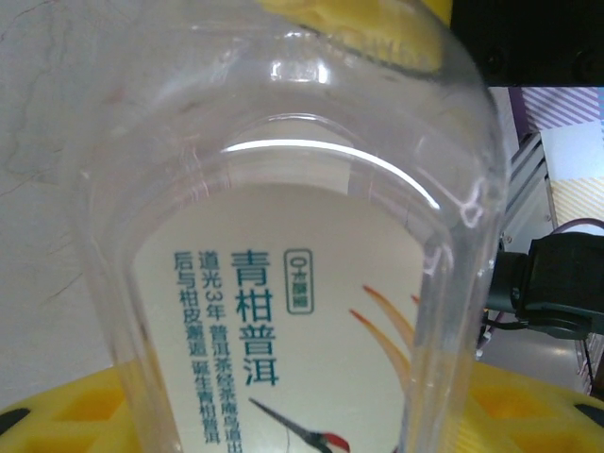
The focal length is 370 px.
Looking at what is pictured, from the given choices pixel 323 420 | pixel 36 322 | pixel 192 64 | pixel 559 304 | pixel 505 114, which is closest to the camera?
pixel 323 420

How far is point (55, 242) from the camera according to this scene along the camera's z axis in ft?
0.576

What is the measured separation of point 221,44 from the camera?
22.0 cm

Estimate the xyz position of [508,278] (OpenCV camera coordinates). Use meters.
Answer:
(0.202, 0.049, 0.352)

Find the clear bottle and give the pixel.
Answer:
(283,283)

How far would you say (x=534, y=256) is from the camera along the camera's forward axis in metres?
0.338

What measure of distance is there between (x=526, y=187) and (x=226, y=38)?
1.638 ft

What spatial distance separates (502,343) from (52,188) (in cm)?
53.7

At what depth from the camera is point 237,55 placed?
22.2cm

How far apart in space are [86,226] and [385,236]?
0.173 metres

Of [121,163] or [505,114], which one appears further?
[505,114]

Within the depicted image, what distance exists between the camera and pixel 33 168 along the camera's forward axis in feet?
0.557

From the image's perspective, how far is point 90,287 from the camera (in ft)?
0.609

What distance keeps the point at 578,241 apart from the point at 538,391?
319mm

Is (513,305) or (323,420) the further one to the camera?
(513,305)

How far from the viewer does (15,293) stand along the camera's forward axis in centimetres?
16.6

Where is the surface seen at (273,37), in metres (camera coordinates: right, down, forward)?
(-0.015, -0.119, 0.231)

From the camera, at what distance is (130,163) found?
18.7 cm
